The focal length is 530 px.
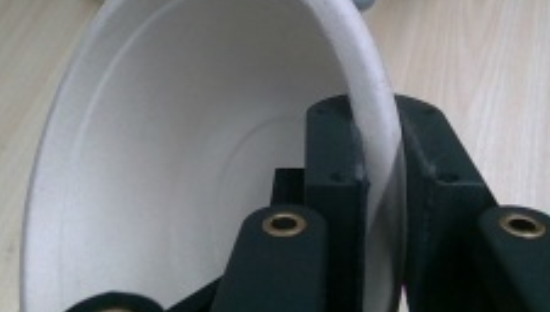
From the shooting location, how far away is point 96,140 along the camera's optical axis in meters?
0.193

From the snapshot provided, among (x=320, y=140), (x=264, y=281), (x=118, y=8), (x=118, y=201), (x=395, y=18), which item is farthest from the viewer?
(x=395, y=18)

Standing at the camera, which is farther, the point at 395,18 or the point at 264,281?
the point at 395,18

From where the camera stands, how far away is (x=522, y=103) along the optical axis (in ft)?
0.987

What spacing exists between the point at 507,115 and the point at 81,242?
0.235 metres

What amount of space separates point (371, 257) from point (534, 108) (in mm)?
256

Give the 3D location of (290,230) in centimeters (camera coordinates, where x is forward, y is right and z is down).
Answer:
(7.1, 0.2, 1.0)

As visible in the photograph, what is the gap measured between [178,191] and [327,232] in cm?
13.7

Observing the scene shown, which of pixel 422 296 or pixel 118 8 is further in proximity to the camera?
pixel 118 8

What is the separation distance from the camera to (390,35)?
32.7 cm

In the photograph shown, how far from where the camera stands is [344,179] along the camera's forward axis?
0.079 m

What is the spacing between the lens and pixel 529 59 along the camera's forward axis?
312 millimetres

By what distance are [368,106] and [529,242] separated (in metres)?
0.037

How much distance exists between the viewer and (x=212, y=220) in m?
0.199

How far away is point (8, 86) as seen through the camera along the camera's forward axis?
0.332m

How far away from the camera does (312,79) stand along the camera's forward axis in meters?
0.169

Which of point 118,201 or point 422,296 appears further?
point 118,201

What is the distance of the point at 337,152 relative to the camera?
0.278 ft

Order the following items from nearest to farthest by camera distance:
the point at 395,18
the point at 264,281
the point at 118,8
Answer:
the point at 264,281 → the point at 118,8 → the point at 395,18

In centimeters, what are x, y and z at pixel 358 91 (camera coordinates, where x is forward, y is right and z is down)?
(9.3, 1.5, -1.2)

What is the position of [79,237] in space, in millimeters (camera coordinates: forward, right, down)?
(193, -67, 28)

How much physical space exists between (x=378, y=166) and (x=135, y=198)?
0.129 m

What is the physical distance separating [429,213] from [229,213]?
126 mm
